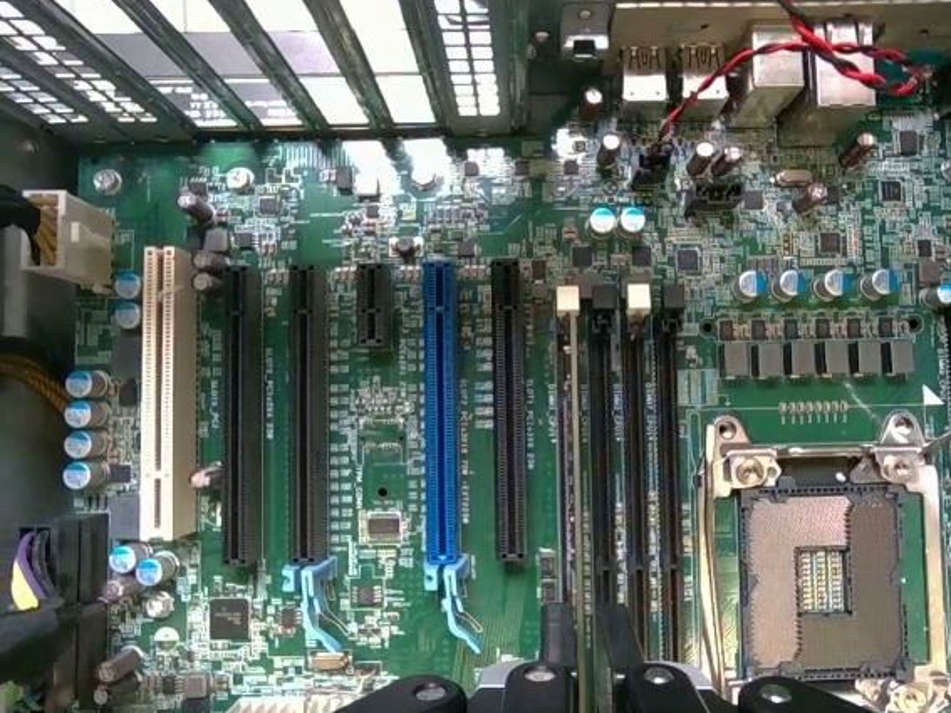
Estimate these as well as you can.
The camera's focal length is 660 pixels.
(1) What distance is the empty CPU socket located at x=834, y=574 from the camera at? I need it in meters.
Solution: Roughly 0.204 meters
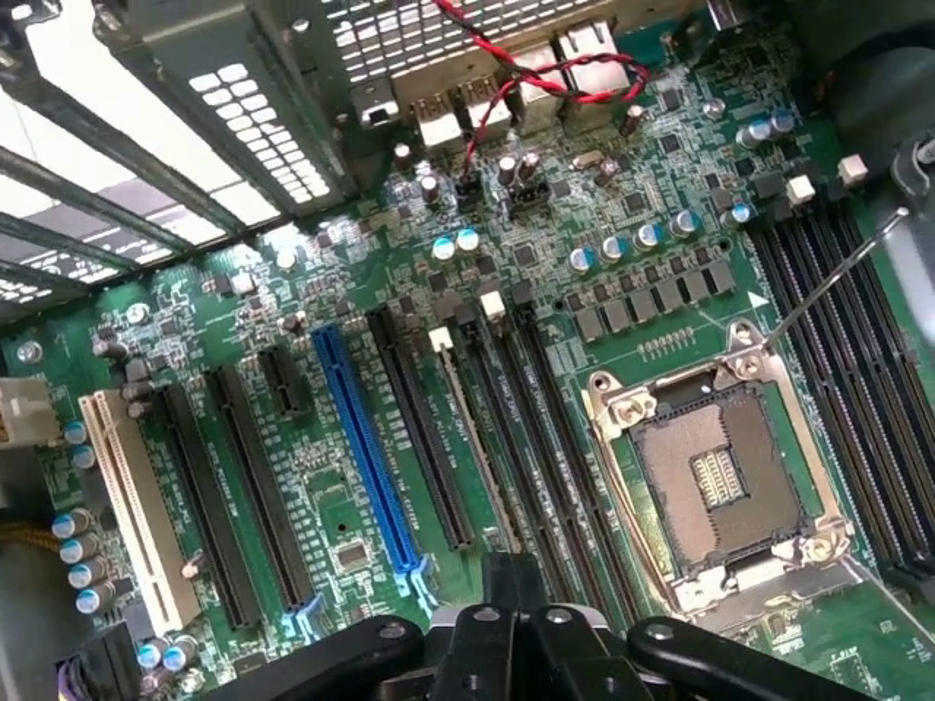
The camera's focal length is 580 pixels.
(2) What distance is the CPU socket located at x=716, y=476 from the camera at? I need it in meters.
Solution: Roughly 0.212 meters
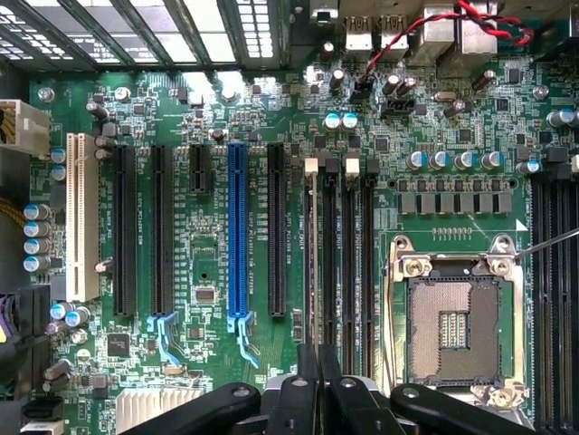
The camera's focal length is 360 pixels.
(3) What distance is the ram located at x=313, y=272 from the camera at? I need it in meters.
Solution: Roughly 0.188 meters
